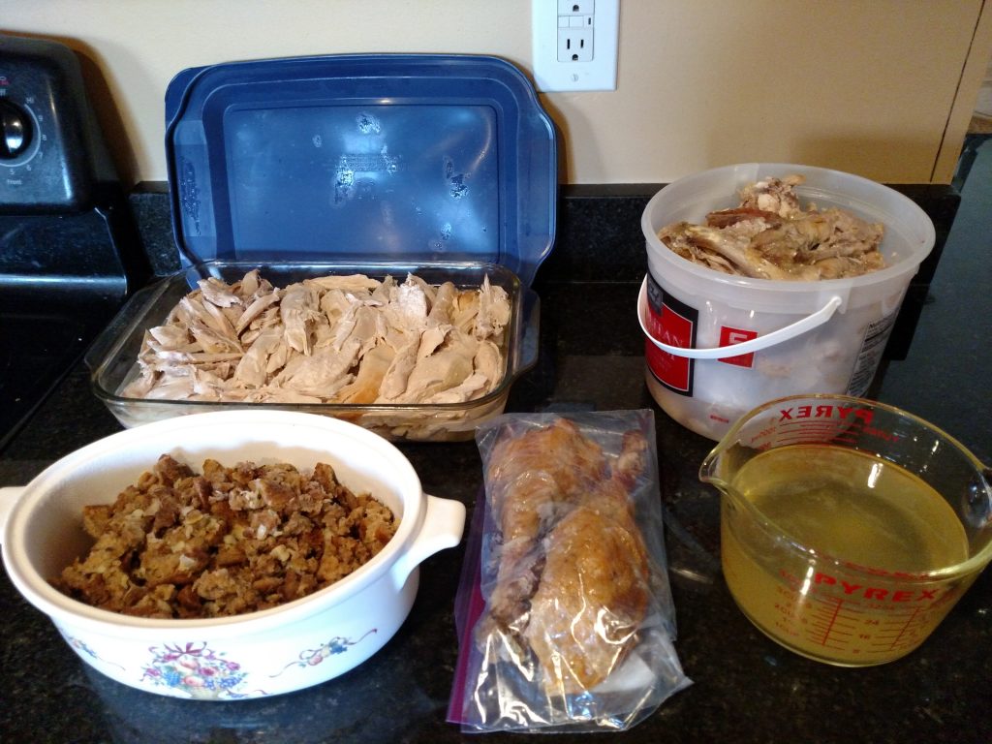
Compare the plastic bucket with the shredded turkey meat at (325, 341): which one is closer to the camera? Should be the plastic bucket.
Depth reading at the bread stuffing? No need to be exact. 0.69 meters.
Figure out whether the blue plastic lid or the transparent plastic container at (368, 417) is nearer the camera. I'd say the transparent plastic container.
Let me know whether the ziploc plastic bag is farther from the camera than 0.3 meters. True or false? True
